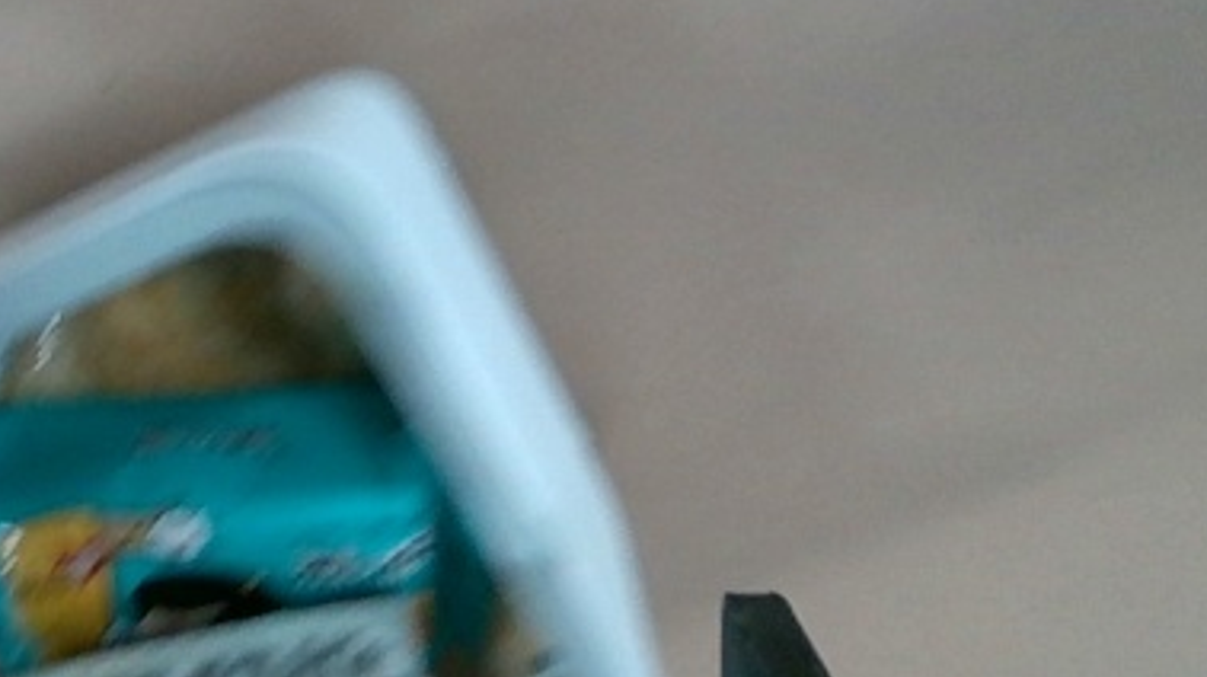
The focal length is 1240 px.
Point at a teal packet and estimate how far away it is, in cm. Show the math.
Location: (97, 518)
Opposite edges: (107, 396), (151, 631)
Size in pixels = √((151 − 107)² + (631 − 396)²) = 239 px
Actual size ≈ 4.2 cm
Distance from the camera = focal length × actual size / size in pixels = 1240 × 4.2 / 239 = 21.8 cm
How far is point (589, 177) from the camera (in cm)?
29.7
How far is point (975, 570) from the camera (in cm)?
31.7
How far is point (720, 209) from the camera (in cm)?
29.7
